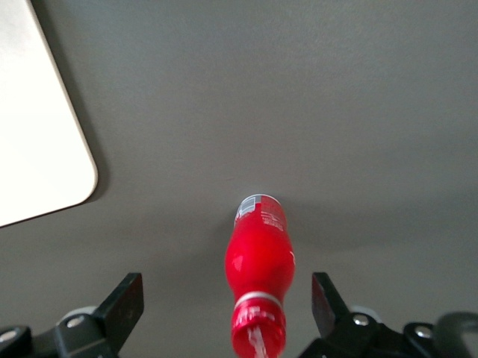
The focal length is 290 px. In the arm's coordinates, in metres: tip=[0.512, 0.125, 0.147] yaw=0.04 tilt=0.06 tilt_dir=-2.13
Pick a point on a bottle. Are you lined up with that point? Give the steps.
Bottle: at (258, 277)
Going straight down, the gripper lands at: (230, 247)
Error right in the image ≈ 0.018 m
Error up in the image ≈ -0.005 m
Image right, in the arm's axes = (cos(yaw), sin(yaw)) = (cos(0.04), sin(0.04)) = (0.999, 0.040)
Image up, in the arm's axes = (-sin(yaw), cos(yaw)) = (-0.040, 0.999)
Move = error right × image right + error up × image up = 0.018 × (0.999, 0.040) + (-0.005) × (-0.040, 0.999) = (0.018, -0.004) m
Goal = tip + move = (0.512, 0.125) + (0.018, -0.004) = (0.530, 0.121) m
Distance to move = √(0.018² + (-0.004)²) = 0.018 m
Lined up (within 0.02 m)? 0.018 < 0.02, so yes
